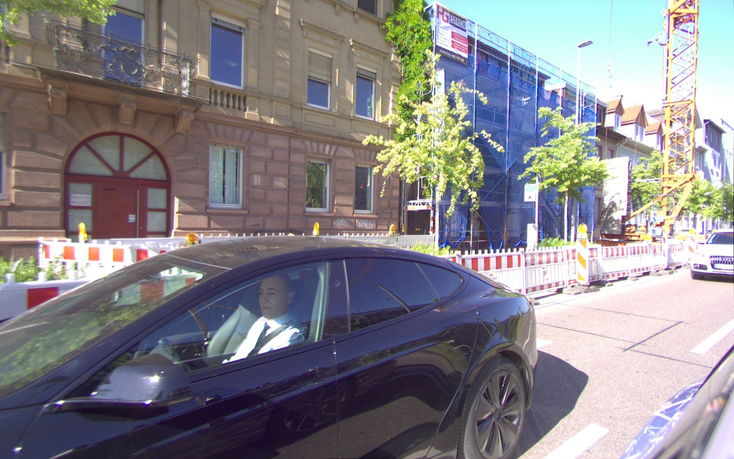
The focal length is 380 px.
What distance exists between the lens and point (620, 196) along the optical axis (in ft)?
65.5

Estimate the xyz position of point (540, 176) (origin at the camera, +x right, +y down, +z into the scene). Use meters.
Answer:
(9.25, -2.40, 19.70)

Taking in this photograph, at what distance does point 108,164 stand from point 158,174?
1.23 m

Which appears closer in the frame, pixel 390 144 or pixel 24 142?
pixel 24 142

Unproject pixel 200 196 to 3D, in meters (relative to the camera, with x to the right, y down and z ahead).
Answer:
(-4.69, -0.81, 11.00)

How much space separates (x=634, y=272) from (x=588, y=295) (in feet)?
16.5

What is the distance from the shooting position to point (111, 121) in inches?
379

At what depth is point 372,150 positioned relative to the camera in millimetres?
14892

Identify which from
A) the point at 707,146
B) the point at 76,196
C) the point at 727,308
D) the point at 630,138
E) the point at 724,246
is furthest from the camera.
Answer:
the point at 707,146

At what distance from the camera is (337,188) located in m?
13.9

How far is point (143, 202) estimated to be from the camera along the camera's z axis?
424 inches

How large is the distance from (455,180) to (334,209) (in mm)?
4578

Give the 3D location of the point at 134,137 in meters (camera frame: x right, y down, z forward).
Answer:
(-6.35, -2.36, 10.60)

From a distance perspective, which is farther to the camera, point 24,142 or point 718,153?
point 718,153

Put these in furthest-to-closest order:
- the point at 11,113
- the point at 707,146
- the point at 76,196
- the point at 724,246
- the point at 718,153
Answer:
1. the point at 718,153
2. the point at 707,146
3. the point at 724,246
4. the point at 76,196
5. the point at 11,113

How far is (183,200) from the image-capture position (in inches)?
421

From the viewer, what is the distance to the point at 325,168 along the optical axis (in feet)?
46.9

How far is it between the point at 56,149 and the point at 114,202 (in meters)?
1.84

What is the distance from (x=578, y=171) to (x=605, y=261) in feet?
23.3

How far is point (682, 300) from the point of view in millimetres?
8044

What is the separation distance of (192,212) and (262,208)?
2.12m

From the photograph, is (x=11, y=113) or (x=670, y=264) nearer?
(x=11, y=113)

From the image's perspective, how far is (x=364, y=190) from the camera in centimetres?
1770
